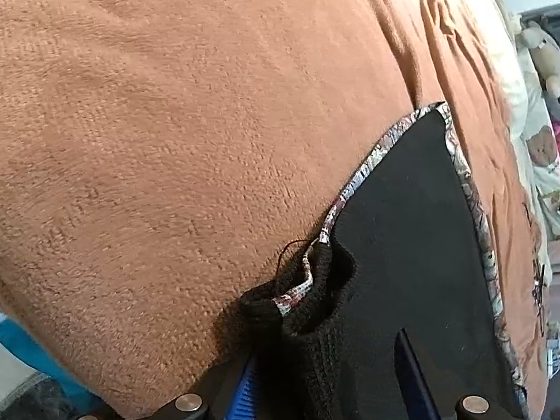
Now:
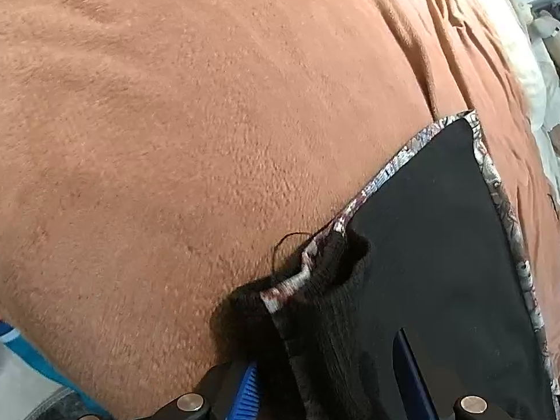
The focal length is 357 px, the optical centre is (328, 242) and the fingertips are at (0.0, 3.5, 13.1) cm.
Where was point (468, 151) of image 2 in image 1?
[441, 143]
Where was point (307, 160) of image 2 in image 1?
[306, 167]
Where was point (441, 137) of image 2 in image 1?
[414, 131]
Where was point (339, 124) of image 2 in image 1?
[334, 131]
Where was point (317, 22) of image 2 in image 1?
[319, 27]
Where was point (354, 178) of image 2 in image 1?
[341, 184]
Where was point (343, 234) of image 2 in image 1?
[328, 244]
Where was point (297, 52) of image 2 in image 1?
[300, 57]
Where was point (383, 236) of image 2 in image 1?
[365, 237]
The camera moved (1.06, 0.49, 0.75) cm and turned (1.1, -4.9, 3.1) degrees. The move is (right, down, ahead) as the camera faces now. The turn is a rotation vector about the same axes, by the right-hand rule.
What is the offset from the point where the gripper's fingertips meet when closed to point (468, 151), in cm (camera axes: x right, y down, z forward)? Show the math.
Same point in image 1: (441, 143)
Lens distortion: too large to triangulate
Estimated depth ≈ 30.2 cm
Right of the camera ≈ 12.8 cm
Down from the camera ≈ -8.4 cm
Offset = (right, down, depth) - fingertips = (12.8, -8.4, 30.2) - (0.0, 3.5, 13.1) = (12.8, -11.9, 17.1) cm
If I closed now, would that point be between the fingertips? no
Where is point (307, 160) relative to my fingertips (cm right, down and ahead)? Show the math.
Same point in image 1: (306, 167)
Lens distortion: small
With the camera's turn undone = (306, 167) rotated by (-1.1, 4.9, -3.1) degrees = (333, 175)
Disparity in x = 333 - 307 = 26 px
Pixels from centre = 333 - 328 = 5 px
Depth = (focal length × move right - pixels from centre × move ahead) / disparity = (357 × 1.06 - 5 × 0.75) / 26 = (378.42 - 3.75) / 26 = 374.67 / 26 = 14.4 cm
Right of the camera = (x - centre x) × depth / focal length = (307 - 328) × 14.4 / 357 = -0.8 cm
Down from the camera = (y - centre y) × depth / focal length = (160 - 242) × 14.4 / 357 = -3.3 cm
Offset = (right, down, depth) - fingertips = (-0.8, -3.3, 14.4) - (0.0, 3.5, 13.1) = (-0.8, -6.8, 1.3) cm
If I closed now, would that point be between the fingertips? no
